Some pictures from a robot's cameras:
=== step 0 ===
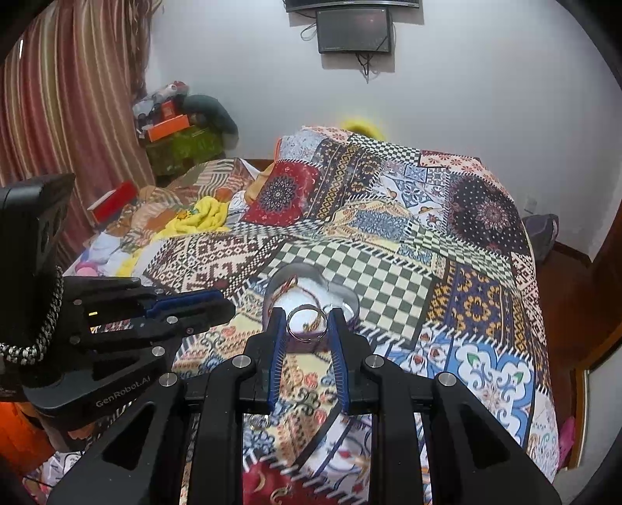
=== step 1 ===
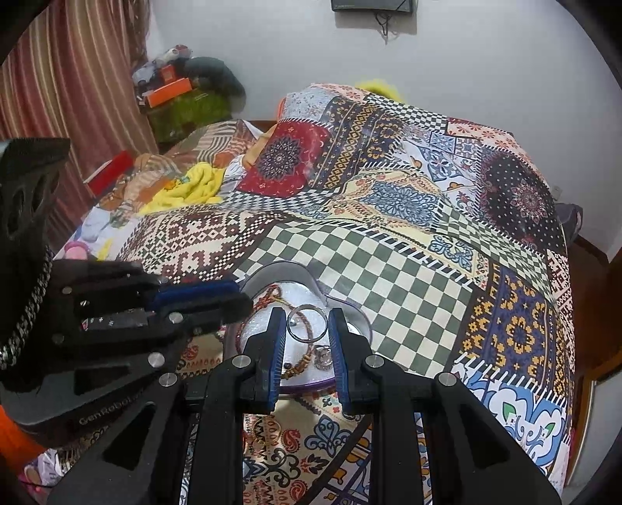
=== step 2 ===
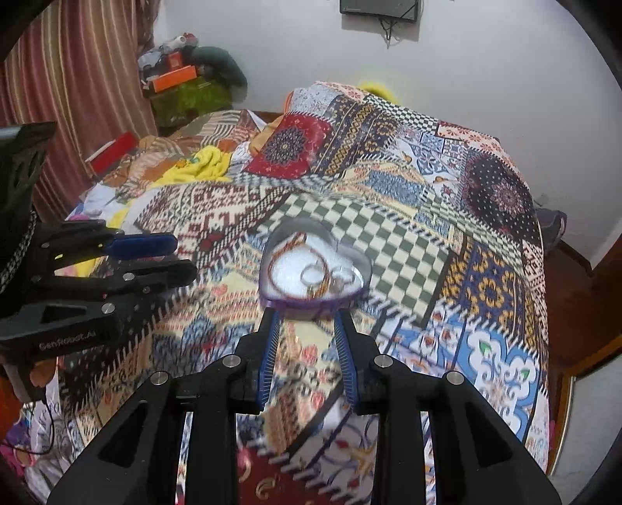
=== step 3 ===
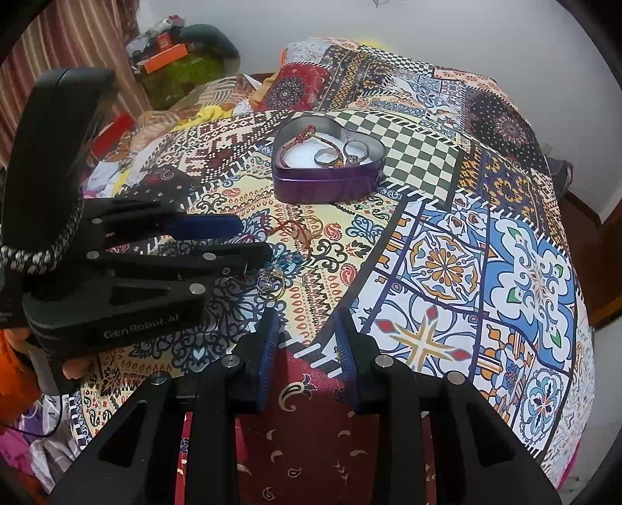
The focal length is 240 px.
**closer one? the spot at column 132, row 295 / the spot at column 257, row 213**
the spot at column 132, row 295

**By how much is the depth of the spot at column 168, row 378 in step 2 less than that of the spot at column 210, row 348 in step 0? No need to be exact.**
17 cm

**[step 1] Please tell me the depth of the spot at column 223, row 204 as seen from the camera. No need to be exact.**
47 cm

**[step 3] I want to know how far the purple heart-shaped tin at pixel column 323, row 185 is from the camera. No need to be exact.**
18 cm

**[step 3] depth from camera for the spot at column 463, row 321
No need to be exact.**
12 cm

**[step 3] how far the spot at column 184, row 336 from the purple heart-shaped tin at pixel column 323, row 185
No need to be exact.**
14 cm

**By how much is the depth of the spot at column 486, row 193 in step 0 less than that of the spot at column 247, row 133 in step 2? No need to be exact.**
39 cm

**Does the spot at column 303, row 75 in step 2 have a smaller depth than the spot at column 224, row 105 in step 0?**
yes

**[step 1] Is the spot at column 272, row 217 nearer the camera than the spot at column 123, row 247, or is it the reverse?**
the spot at column 272, row 217

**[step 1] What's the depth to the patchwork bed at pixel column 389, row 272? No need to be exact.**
20 cm

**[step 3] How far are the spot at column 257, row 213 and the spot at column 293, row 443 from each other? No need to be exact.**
16 cm

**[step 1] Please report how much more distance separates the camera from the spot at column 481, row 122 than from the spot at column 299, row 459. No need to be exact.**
72 cm

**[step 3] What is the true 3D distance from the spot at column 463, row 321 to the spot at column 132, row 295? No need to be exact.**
17 cm

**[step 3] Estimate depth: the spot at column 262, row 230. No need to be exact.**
17 cm

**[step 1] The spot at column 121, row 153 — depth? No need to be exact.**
85 cm

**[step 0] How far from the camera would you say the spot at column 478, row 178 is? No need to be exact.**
52 cm

